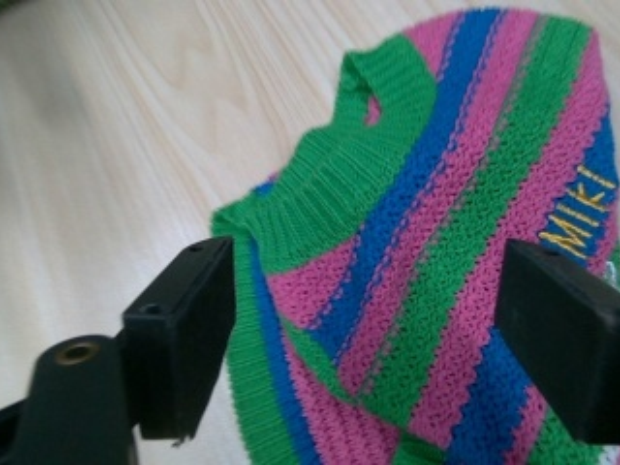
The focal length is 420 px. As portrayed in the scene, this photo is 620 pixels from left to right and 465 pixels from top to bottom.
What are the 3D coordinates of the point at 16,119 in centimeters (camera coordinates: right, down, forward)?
(-15.0, -5.8, 21.9)

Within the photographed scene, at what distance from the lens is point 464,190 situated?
0.466ft

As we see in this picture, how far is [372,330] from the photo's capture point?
139 mm

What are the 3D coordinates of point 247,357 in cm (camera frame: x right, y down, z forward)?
(-2.3, 4.6, 15.7)

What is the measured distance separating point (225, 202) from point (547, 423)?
0.455 feet

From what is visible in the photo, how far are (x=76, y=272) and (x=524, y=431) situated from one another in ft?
0.59

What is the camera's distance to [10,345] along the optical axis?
18.1cm

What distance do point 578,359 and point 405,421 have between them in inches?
3.05

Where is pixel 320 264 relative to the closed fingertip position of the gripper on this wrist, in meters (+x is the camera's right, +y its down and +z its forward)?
(-0.009, 0.005, 0.035)

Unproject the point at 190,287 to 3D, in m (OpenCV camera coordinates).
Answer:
(-0.021, 0.010, 0.075)

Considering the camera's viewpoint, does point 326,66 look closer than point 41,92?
Yes

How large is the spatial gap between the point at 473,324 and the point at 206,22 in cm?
18.9

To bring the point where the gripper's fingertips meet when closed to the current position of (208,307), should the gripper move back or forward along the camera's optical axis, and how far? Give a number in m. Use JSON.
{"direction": "back", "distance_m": 0.032}

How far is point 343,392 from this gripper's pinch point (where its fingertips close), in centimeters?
5.3

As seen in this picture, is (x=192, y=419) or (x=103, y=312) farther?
(x=103, y=312)

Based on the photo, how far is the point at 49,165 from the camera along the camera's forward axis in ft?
0.68

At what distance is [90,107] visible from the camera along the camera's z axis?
21.2 cm

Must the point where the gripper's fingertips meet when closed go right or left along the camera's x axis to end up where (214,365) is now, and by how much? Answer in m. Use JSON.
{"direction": "left", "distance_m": 0.032}

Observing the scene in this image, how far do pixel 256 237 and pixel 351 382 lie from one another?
0.209 feet

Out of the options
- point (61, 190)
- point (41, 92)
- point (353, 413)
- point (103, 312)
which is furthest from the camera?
point (41, 92)

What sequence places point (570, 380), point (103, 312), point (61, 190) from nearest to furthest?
point (570, 380) → point (103, 312) → point (61, 190)

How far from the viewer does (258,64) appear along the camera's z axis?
199mm

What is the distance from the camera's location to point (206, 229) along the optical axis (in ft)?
0.59

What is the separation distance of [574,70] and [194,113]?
158 mm

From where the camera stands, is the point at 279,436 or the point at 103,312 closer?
the point at 279,436

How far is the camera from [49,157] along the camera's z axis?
0.680 ft

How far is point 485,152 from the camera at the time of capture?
0.14 m
